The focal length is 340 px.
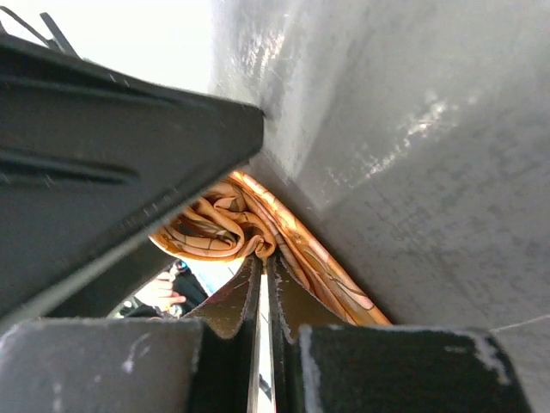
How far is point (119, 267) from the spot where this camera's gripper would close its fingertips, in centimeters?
6.6

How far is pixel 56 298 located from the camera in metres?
0.07

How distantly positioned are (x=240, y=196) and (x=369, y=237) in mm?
60

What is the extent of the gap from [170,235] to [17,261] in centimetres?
6.2

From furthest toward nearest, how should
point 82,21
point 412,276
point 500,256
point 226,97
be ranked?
point 82,21, point 226,97, point 412,276, point 500,256

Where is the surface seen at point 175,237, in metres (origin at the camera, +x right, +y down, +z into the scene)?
(-0.037, 0.010, 0.124)

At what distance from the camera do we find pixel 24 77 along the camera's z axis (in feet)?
0.23

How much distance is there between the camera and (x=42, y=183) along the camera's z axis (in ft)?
0.22

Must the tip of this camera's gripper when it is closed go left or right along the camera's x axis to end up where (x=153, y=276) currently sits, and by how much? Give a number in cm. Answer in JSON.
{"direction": "left", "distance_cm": 5.2}

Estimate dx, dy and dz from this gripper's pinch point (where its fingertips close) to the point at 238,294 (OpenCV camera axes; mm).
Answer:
(-6, 3, -57)

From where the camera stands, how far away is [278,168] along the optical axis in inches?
3.98

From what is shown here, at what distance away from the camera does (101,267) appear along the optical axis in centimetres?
7.4

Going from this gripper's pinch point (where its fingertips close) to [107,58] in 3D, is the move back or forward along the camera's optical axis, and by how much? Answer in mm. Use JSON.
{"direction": "forward", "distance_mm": 91}

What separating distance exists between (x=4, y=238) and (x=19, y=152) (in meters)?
0.02

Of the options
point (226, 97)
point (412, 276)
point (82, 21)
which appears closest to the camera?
point (412, 276)

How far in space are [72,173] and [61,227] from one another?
1.2cm

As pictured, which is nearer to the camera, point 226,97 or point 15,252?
point 15,252

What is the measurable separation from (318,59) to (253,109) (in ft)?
0.10

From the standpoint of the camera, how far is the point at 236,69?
0.09 meters

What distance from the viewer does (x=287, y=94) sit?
7.5 centimetres

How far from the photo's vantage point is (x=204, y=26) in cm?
9.0

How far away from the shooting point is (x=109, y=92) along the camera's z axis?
7.7 centimetres

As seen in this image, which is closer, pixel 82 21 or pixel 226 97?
pixel 226 97

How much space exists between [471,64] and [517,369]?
57 mm

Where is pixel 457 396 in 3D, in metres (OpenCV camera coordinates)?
(0.016, 0.017, 0.030)

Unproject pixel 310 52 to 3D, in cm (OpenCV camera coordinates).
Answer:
(0.7, -2.9, 6.1)

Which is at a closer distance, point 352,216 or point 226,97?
point 352,216
